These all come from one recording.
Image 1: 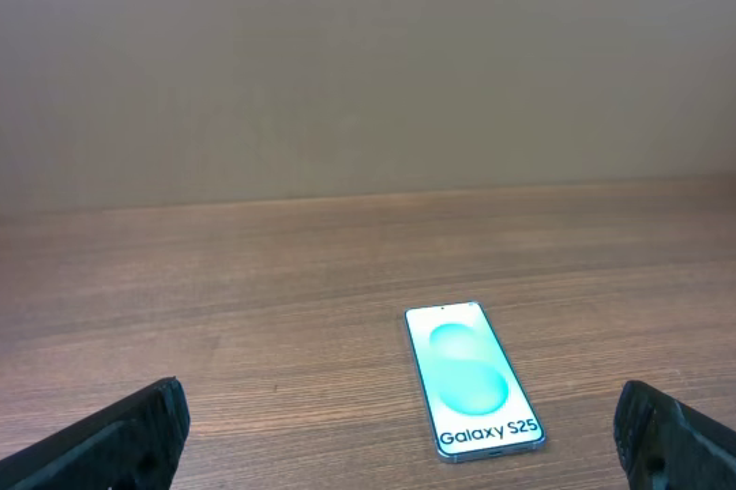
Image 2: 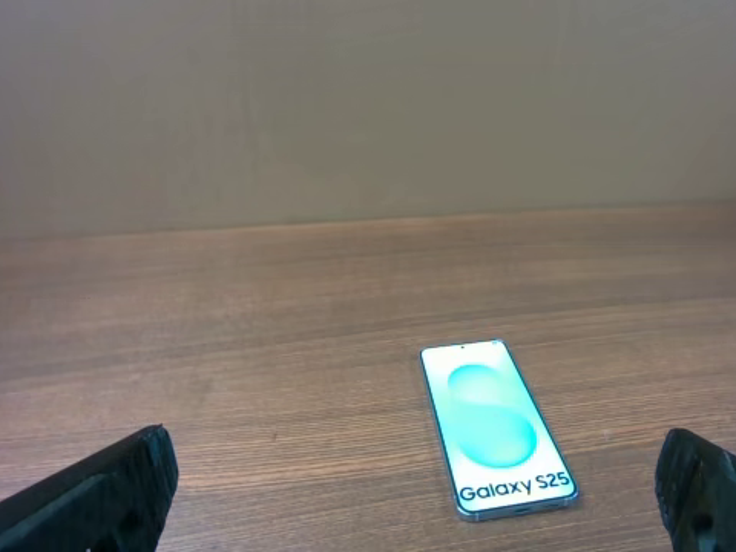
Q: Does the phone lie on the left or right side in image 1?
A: right
